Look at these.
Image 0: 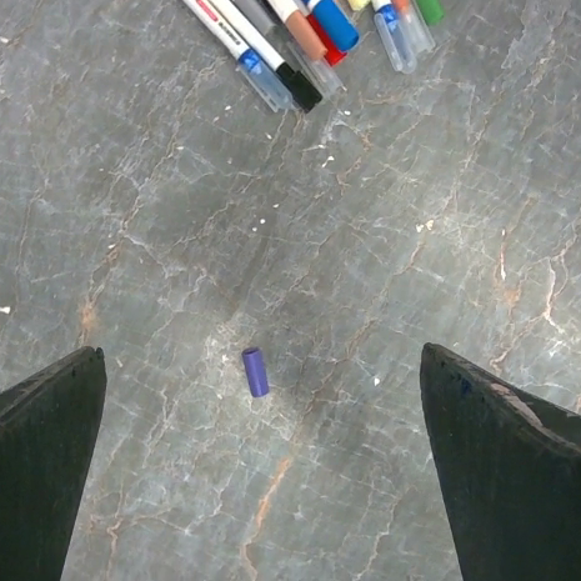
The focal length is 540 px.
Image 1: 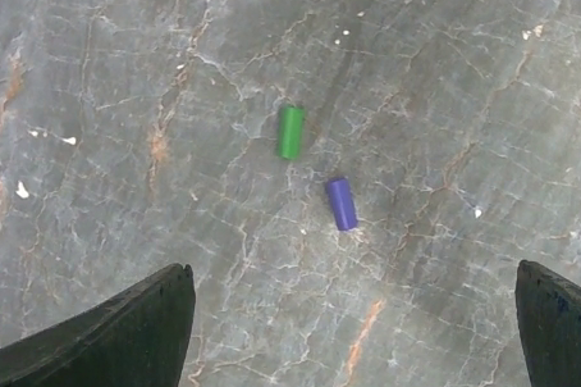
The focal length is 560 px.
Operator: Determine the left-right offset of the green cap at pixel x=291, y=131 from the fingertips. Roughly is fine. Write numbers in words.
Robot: four centimetres left
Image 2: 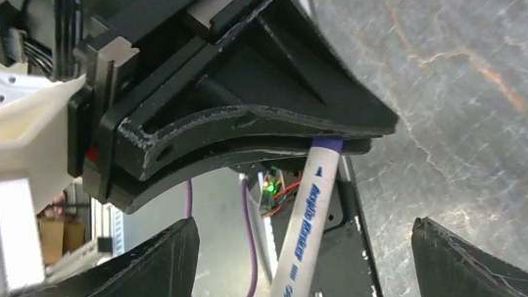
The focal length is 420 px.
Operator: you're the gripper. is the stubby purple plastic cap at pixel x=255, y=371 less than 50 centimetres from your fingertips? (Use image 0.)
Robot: yes
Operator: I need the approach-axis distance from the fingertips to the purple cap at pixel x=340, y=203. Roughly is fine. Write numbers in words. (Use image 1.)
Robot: thirteen centimetres
